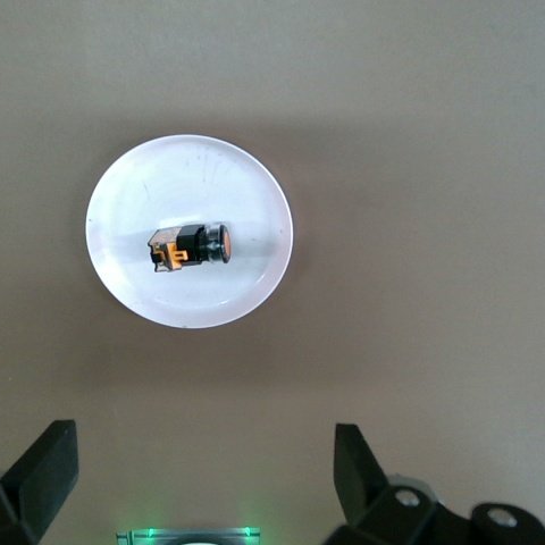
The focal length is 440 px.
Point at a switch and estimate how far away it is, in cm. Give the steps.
Position in the image: (190, 248)
Edge pixels: (150, 252), (230, 240)
Size in pixels = √((230 − 150)² + (252 − 240)²) = 81 px
Physical size ≈ 7.0 cm
Distance from the camera = focal length × physical size / size in pixels = 440 × 7.0 / 81 = 38.0 cm
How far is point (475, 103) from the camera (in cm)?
37.0
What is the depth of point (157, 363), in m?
0.473
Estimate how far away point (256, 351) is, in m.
0.471
